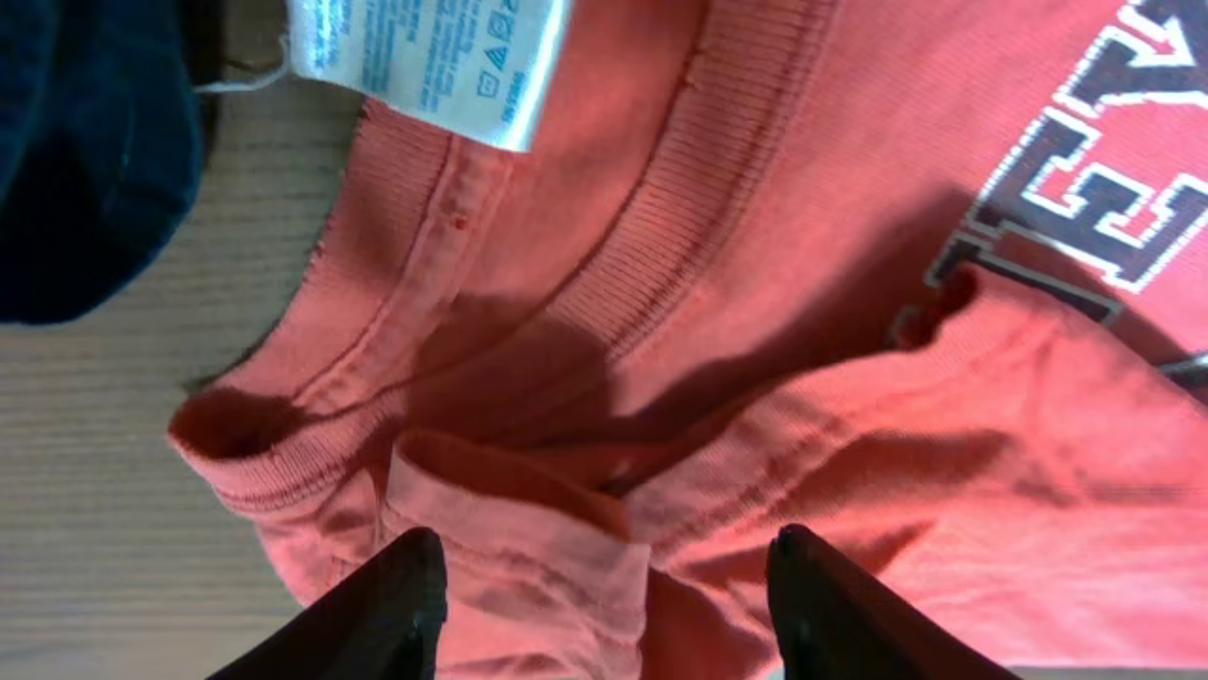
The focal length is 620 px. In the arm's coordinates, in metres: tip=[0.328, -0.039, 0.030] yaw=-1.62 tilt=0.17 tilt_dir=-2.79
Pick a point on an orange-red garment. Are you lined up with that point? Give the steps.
Orange-red garment: at (580, 374)
Where the gripper would land: (591, 394)
Error right in the image ≈ -0.002 m
Error up in the image ≈ 0.005 m
Image right, in the arm's axes = (cos(yaw), sin(yaw)) = (cos(-1.62), sin(-1.62)) = (-0.049, -0.999)
Image up, in the arm's axes = (-sin(yaw), cos(yaw)) = (0.999, -0.049)
Move = error right * image right + error up * image up = -0.002 * (-0.049, -0.999) + 0.005 * (0.999, -0.049) = (0.005, 0.002) m
Goal = tip + move = (0.328, -0.039) + (0.005, 0.002) = (0.333, -0.037) m
Length of the move = sqrt(0.005^2 + 0.002^2) = 0.005 m
Lined up (within 0.02 m)? 0.005 < 0.02, so yes
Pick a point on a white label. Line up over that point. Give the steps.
White label: at (450, 57)
Where the gripper would land: (591, 394)
Error right in the image ≈ -0.020 m
Error up in the image ≈ 0.066 m
Image right, in the arm's axes = (cos(yaw), sin(yaw)) = (cos(-1.62), sin(-1.62)) = (-0.049, -0.999)
Image up, in the arm's axes = (-sin(yaw), cos(yaw)) = (0.999, -0.049)
Move = error right * image right + error up * image up = -0.020 * (-0.049, -0.999) + 0.066 * (0.999, -0.049) = (0.067, 0.017) m
Goal = tip + move = (0.328, -0.039) + (0.067, 0.017) = (0.395, -0.022) m
Length of the move = sqrt(0.067^2 + 0.017^2) = 0.069 m
Lined up before the move (within 0.02 m)? 0.069 >= 0.02, so no
